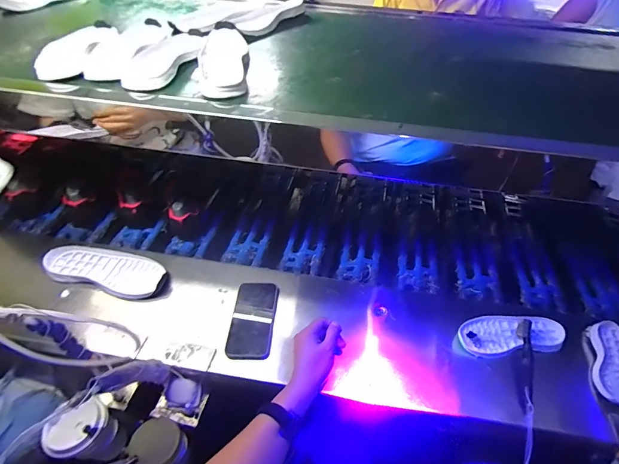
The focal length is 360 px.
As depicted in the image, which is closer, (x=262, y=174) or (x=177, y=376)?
(x=177, y=376)

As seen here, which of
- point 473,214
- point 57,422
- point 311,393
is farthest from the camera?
point 473,214

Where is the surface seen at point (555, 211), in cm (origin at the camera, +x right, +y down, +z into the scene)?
(82.6, -6.7, 114.1)

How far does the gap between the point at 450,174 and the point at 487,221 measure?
0.981 feet

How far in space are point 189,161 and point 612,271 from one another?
1331 millimetres

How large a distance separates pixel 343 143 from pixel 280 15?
15.84 inches

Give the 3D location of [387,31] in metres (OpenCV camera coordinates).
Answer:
(0.216, -0.546, 0.972)

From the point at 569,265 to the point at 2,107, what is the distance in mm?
1611

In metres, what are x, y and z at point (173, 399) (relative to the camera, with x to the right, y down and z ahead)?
(-0.245, 0.307, 0.690)

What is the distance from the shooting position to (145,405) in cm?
71.1

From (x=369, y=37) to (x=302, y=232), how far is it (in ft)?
1.772

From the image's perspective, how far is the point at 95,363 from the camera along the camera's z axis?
2.172 ft

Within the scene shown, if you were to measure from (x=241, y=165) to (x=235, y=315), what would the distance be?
533 mm

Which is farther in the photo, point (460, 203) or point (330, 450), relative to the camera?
point (460, 203)

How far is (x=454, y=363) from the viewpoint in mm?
656

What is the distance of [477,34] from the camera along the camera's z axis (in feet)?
3.412

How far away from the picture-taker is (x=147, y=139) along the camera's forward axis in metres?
1.256

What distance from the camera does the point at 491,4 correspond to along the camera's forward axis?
4.873 feet

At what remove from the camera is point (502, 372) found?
24.97 inches

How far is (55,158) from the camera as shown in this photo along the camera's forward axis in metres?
1.176

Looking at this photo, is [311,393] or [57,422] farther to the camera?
[57,422]

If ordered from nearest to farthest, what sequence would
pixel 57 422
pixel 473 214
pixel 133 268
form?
1. pixel 57 422
2. pixel 133 268
3. pixel 473 214

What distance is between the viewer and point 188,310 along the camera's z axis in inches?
30.58
